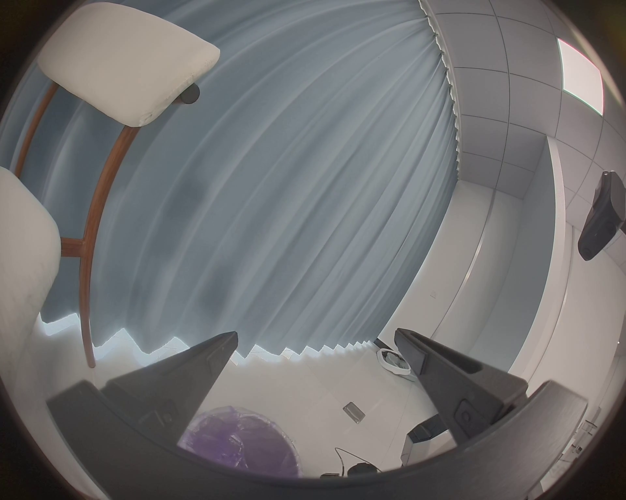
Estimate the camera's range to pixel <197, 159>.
The depth is 33.6 cm.
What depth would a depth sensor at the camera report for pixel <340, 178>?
It's about 65.1 cm away.
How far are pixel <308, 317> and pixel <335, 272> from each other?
Looks like 27.3 cm.
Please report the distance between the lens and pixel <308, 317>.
Depth: 83.8 cm.
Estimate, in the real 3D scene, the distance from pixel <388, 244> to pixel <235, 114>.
~101.9 cm
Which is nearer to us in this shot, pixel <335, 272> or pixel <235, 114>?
Pixel <235, 114> is in front.
